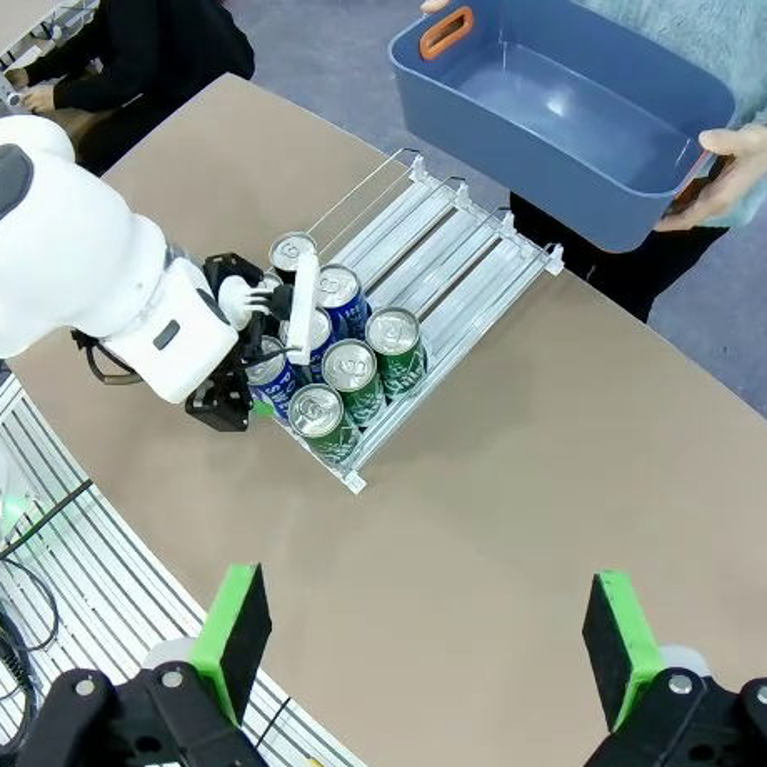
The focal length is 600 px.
How far into the scene is the blue plastic bin located at (572, 109), counting from the camera, in inches? Leave out the unit.
21.3
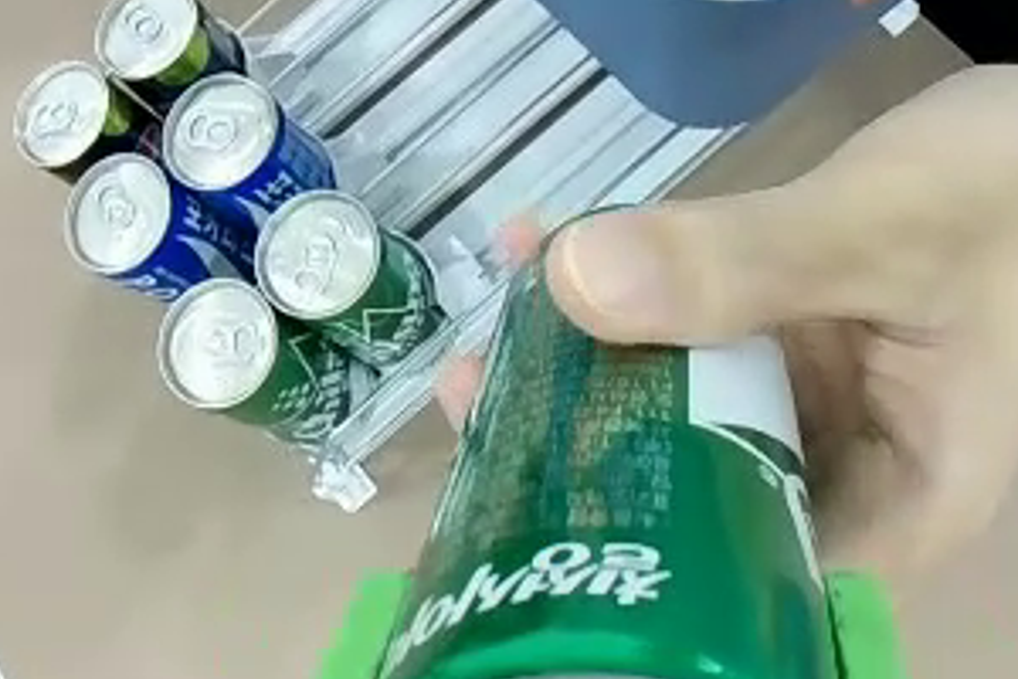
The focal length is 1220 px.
How far into the scene is the green can located at (334, 269), counting from the camera, in inches? Leave out the unit.
18.4
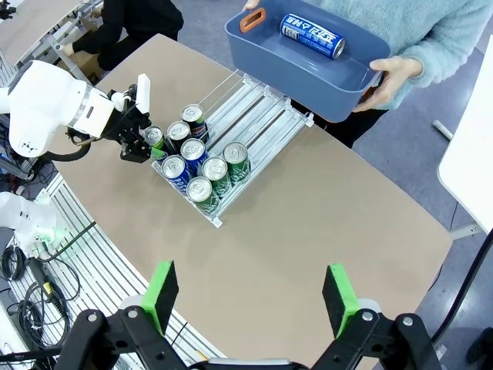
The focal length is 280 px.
How far into the scene is the green can located at (235, 153), counting from the camera, in inches? Leave out the unit.
22.0
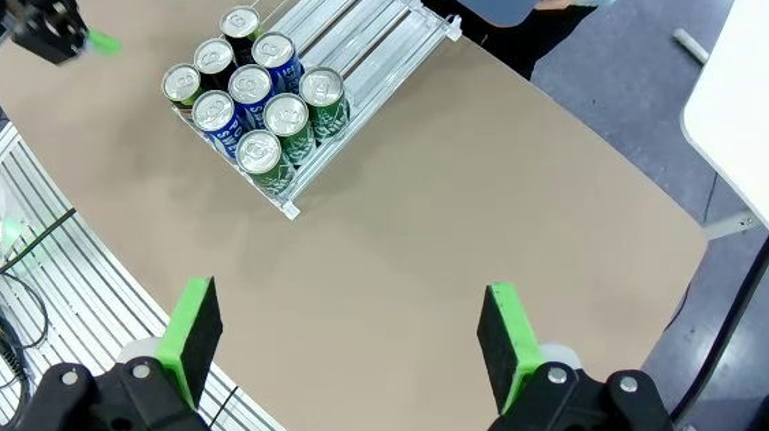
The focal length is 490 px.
How far into the scene is the green can located at (286, 112), counting from the camera, in inches? Leave out the unit.
21.8
